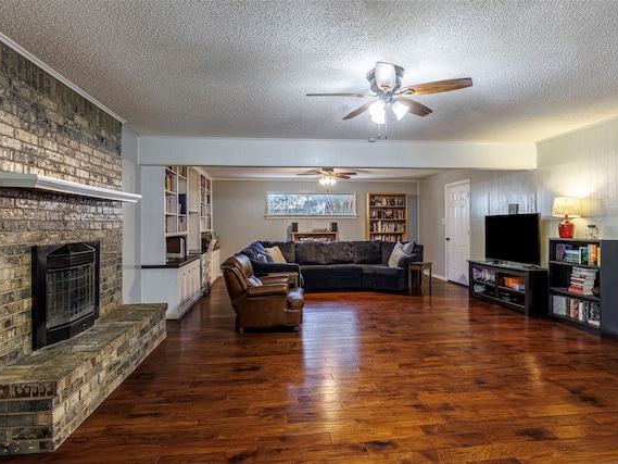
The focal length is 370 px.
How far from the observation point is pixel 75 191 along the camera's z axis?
8.30 ft

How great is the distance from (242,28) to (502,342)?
3737 mm

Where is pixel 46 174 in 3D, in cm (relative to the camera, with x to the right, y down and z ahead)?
(-194, -42, 269)

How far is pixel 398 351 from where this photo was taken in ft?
11.8

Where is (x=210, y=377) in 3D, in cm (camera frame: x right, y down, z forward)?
(-80, 118, 300)

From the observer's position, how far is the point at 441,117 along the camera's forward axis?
4038 millimetres

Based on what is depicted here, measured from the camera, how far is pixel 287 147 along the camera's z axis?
16.1 ft

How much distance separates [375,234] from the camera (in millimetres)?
9402

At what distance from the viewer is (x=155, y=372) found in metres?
3.10

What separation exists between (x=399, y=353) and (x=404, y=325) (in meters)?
1.03

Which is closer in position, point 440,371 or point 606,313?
point 440,371

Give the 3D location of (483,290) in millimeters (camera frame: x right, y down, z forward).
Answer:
(2775, 932, 6007)

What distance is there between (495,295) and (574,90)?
10.6 feet

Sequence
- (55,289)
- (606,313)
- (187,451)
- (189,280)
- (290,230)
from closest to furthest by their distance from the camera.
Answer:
(187,451)
(55,289)
(606,313)
(189,280)
(290,230)

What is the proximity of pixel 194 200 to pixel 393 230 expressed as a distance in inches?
197

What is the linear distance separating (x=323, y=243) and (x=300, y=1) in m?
6.11

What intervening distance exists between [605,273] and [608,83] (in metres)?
2.05

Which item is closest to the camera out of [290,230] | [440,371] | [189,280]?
[440,371]

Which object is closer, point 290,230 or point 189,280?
point 189,280

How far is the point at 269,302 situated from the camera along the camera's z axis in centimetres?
417

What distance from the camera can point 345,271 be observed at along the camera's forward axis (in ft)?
22.9

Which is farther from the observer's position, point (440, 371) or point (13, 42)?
point (440, 371)

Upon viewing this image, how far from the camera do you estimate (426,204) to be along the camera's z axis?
906 centimetres
